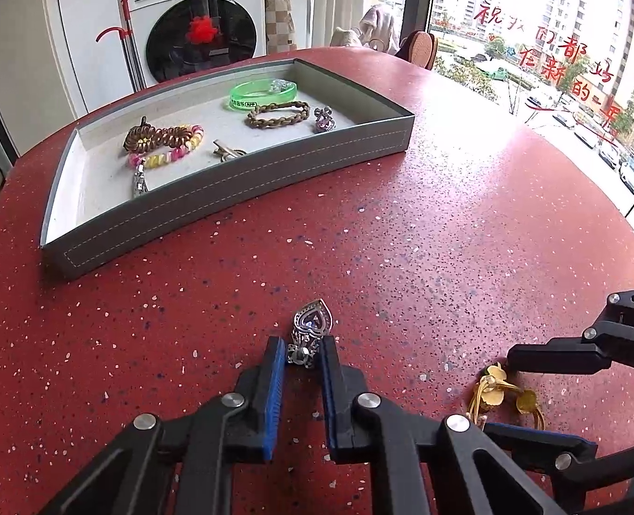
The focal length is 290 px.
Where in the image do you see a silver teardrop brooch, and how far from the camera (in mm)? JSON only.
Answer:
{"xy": [311, 330], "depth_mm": 130}

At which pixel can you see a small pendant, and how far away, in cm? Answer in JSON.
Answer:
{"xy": [324, 120], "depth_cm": 23.8}

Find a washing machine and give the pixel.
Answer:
[202,31]

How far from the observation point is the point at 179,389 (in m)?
0.11

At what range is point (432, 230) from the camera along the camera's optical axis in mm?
182

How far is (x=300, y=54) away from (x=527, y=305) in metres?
0.55

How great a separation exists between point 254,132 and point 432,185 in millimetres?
159

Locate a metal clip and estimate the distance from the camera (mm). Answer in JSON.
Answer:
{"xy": [227, 151], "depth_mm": 209}

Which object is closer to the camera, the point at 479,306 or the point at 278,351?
the point at 278,351

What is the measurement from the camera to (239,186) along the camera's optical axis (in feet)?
0.57

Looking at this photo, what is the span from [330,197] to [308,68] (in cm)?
22.5

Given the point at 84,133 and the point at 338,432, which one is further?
the point at 84,133

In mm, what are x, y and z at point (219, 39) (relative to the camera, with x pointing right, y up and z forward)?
(-406, 960, 936)

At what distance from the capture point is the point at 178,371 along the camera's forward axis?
118mm

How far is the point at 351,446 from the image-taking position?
0.06 meters

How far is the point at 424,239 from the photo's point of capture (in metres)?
0.18

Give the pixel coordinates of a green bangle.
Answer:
(262, 92)

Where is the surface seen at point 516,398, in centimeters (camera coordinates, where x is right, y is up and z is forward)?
(10.6, -7.1, 11.0)

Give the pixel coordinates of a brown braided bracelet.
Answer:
(279,113)

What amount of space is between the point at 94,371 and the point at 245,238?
119 millimetres

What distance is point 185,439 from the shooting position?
0.201 ft

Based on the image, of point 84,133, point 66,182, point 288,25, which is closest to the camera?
point 66,182

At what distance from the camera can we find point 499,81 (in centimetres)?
323.3
